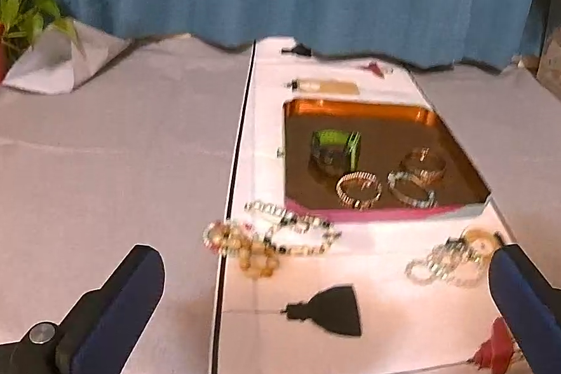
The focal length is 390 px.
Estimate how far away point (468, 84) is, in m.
0.789
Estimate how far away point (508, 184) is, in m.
0.502
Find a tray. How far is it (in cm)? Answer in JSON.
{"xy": [390, 131], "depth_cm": 59.9}
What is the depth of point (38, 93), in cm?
58.1
